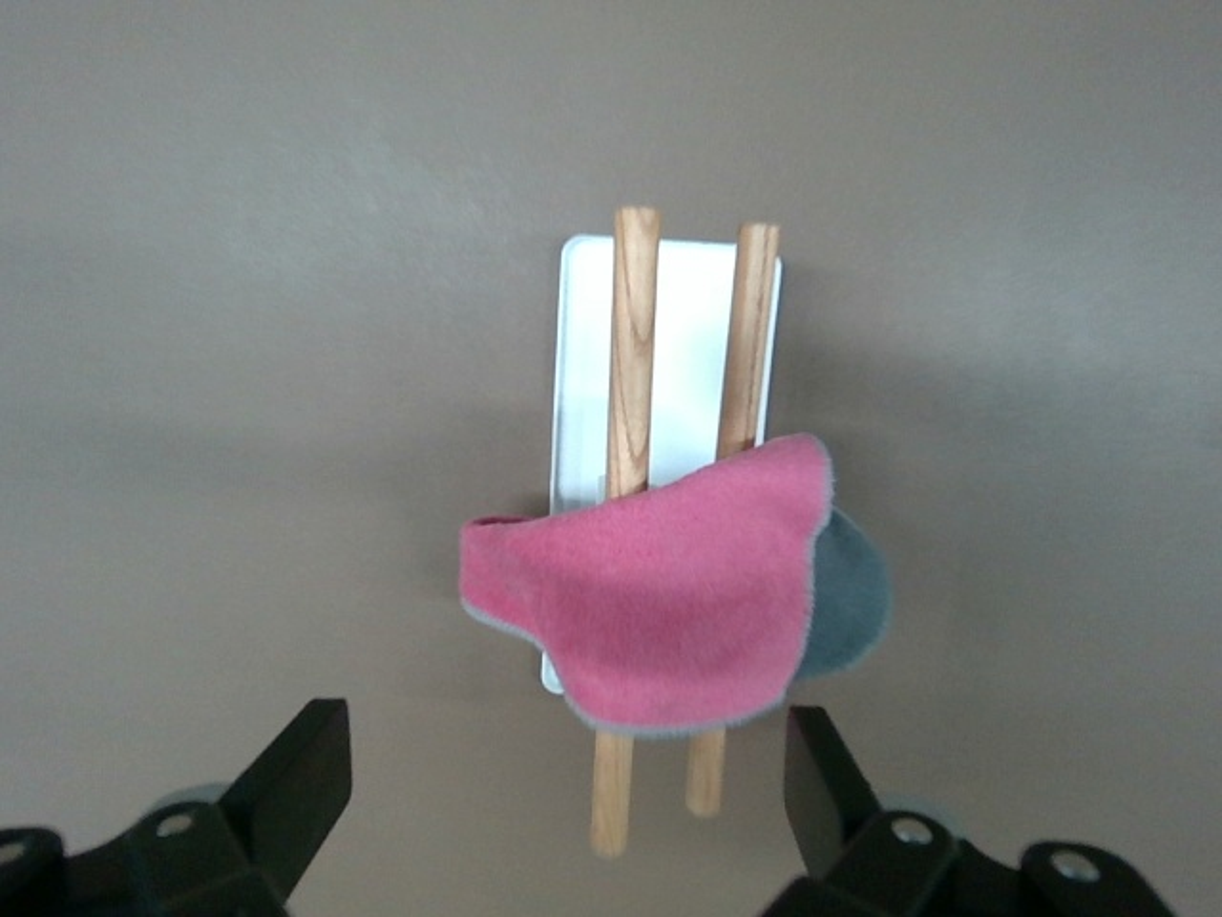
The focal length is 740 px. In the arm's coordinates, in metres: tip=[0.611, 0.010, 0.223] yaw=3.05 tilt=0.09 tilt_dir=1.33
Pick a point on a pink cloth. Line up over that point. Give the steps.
Pink cloth: at (669, 597)
Going straight down, the gripper lands at: (590, 601)
Gap right in the picture ≈ 0.027 m
Gap up in the picture ≈ 0.001 m
Picture right, in the arm's axes = (cos(yaw), sin(yaw)) = (cos(3.05), sin(3.05)) = (-0.996, 0.091)
Picture up, in the arm's axes = (-sin(yaw), cos(yaw)) = (-0.091, -0.996)
Move = gap right × picture right + gap up × picture up = 0.027 × (-0.996, 0.091) + 0.001 × (-0.091, -0.996) = (-0.027, 0.001) m
Goal = tip + move = (0.611, 0.010) + (-0.027, 0.001) = (0.584, 0.011) m
Distance to move = √((-0.027)² + 0.001²) = 0.027 m
Lined up to begin with (within 0.02 m)? 0.027 ≥ 0.02, so no
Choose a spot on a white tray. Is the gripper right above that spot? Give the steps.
White tray: at (694, 268)
Going straight down, the gripper lands at: (590, 601)
Gap right in the picture ≈ 0.047 m
Gap up in the picture ≈ 0.120 m
Picture right, in the arm's axes = (cos(yaw), sin(yaw)) = (cos(3.05), sin(3.05)) = (-0.996, 0.091)
Picture up, in the arm's axes = (-sin(yaw), cos(yaw)) = (-0.091, -0.996)
Move = gap right × picture right + gap up × picture up = 0.047 × (-0.996, 0.091) + 0.120 × (-0.091, -0.996) = (-0.058, -0.115) m
Goal = tip + move = (0.611, 0.010) + (-0.058, -0.115) = (0.553, -0.105) m
Distance to move = √((-0.058)² + (-0.115)²) = 0.129 m
Lined up (within 0.02 m)? 0.129 ≥ 0.02, so no
